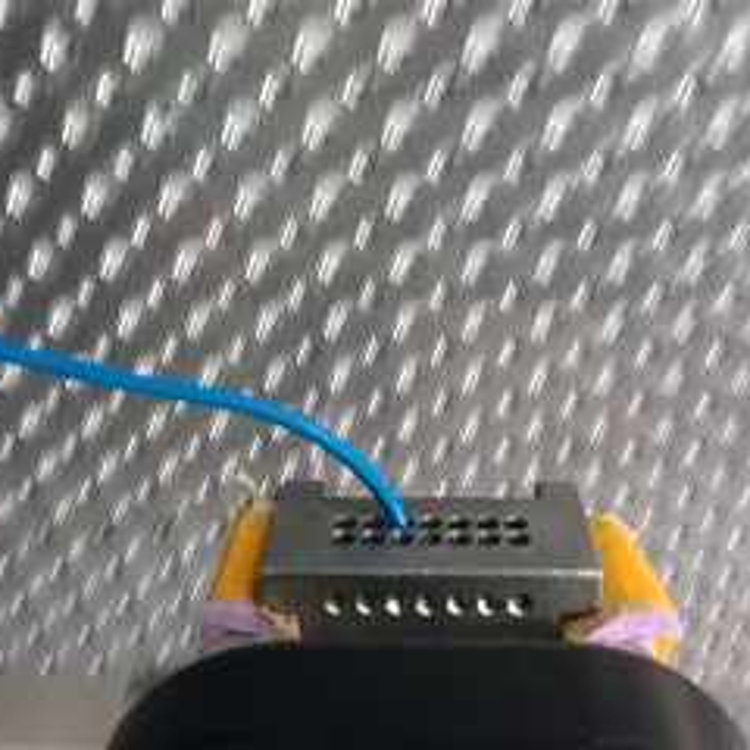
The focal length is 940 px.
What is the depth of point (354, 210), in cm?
24.9
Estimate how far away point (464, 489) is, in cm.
31.1
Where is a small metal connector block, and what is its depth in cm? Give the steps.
Pixel: (476, 573)
Endpoints: (267, 559), (595, 559)
Apparent size = 595 - 267 = 328 px
Physical size: about 4.5 cm
Distance from the camera = focal length * physical size / apparent size = 940 * 4.5 / 328 = 12.9 cm
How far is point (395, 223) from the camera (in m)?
0.25
